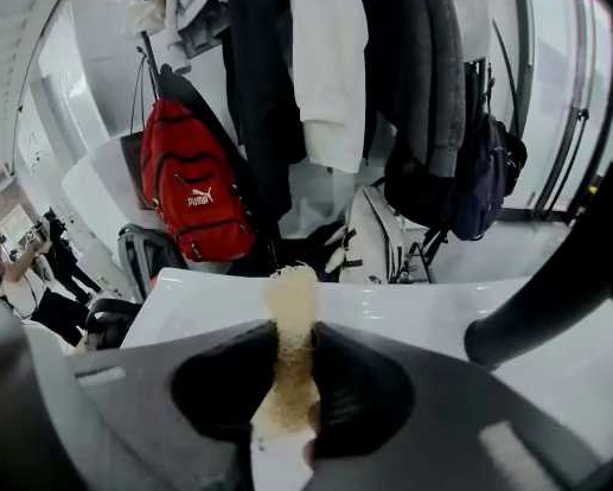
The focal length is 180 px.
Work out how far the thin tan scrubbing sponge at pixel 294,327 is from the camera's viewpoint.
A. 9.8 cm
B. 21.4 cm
A
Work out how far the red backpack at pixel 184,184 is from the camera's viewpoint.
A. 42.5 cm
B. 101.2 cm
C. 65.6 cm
A
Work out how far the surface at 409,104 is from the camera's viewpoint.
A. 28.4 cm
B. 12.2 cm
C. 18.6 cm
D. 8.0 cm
A
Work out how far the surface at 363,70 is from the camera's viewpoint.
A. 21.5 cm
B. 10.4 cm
A
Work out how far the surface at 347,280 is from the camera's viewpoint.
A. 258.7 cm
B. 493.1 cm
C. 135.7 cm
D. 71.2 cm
D
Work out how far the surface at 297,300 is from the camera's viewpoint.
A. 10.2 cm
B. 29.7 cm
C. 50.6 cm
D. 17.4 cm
A
